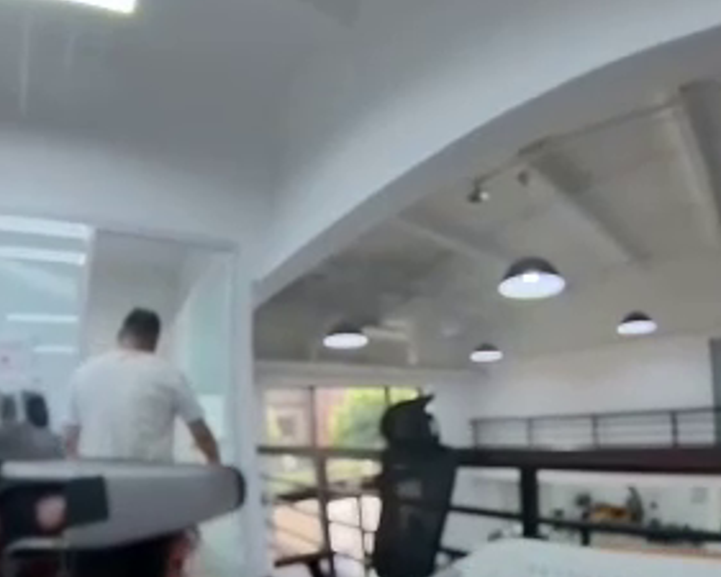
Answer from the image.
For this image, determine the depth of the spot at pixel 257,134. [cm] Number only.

321.5

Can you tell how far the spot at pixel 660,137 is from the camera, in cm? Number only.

313.7

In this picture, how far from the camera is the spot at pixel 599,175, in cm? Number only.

389.7

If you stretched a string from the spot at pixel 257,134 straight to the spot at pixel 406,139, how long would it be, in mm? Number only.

1854

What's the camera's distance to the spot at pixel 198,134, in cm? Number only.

296.2

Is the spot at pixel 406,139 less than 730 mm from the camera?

No.

